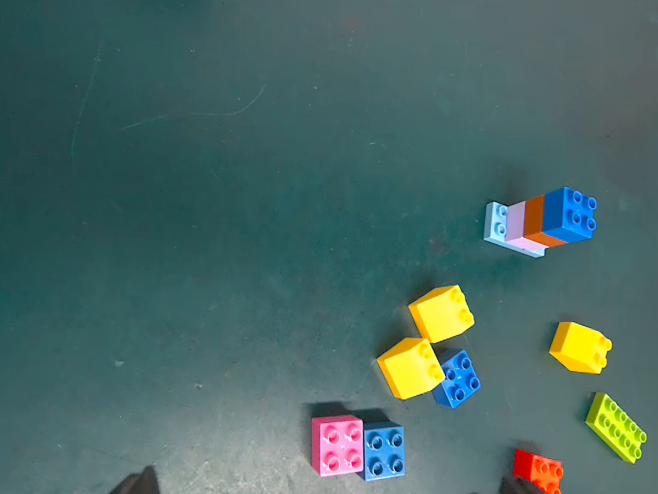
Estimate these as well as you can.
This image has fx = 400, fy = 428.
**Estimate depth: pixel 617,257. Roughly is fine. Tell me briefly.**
Around 412 mm.

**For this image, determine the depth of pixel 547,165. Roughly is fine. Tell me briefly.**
Approximately 397 mm.

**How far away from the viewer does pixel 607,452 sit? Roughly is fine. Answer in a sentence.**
I'd say 362 mm.

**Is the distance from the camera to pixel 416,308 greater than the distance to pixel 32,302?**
Yes.

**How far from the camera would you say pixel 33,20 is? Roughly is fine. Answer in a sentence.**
It's roughly 259 mm from the lens.

